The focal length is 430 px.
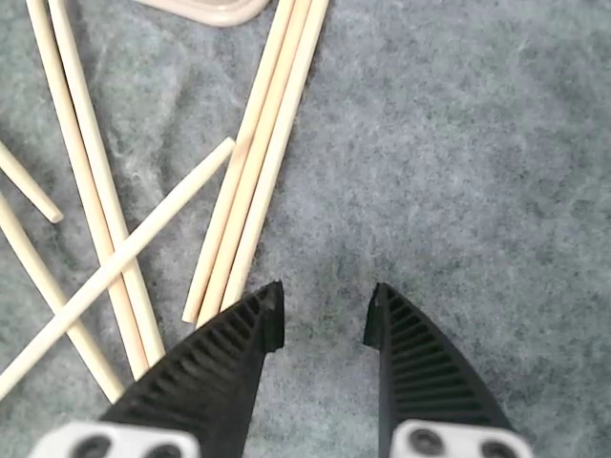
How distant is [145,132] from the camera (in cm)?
15.1

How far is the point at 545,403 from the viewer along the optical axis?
128mm

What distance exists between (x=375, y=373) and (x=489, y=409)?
0.177 feet

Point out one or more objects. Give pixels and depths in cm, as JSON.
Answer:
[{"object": "single slanted chopstick", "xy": [125, 258], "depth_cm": 14.1}]

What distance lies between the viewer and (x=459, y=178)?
0.14m

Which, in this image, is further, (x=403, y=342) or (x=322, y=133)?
(x=322, y=133)

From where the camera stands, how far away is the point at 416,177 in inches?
5.50

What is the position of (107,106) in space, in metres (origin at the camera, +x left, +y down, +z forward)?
(0.074, -0.044, 0.155)

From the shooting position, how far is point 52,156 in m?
0.15

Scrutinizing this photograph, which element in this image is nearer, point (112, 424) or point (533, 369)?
point (112, 424)

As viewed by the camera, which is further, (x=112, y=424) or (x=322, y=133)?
(x=322, y=133)

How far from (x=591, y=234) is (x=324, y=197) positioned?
8.3 cm

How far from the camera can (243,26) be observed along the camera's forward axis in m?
0.15

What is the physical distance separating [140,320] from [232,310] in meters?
0.04

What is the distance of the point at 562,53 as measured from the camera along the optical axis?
0.450 ft

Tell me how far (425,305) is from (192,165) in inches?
3.57

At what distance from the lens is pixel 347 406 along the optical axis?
13.5 cm

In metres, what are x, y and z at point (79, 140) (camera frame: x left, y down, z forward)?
(0.082, -0.031, 0.151)
